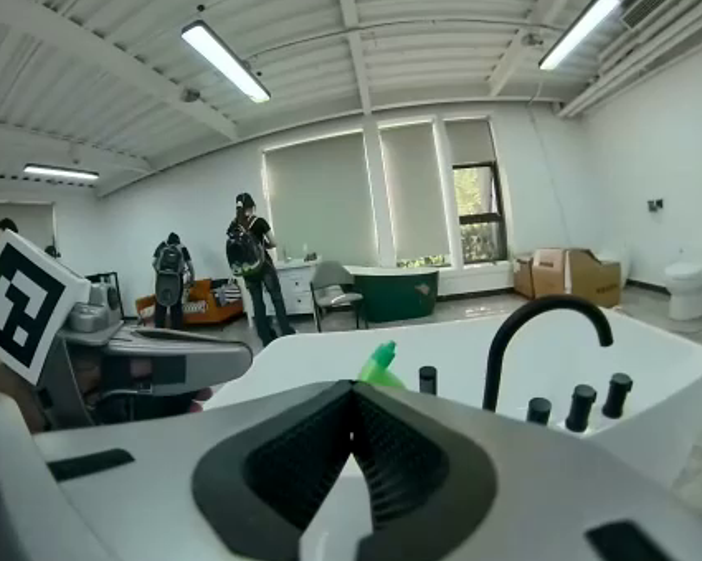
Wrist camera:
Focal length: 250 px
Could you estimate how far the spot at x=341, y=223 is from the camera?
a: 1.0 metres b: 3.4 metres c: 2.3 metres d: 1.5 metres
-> b
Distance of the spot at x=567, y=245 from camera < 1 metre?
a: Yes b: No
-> b
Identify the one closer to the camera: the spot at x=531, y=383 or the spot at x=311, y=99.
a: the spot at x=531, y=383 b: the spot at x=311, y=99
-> a
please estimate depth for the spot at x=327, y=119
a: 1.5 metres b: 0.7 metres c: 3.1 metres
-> c
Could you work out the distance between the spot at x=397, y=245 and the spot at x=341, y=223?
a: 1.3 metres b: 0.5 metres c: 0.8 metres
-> c
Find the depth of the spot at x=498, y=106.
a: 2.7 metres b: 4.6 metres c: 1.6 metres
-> a
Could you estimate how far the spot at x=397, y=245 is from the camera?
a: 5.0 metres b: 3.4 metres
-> b
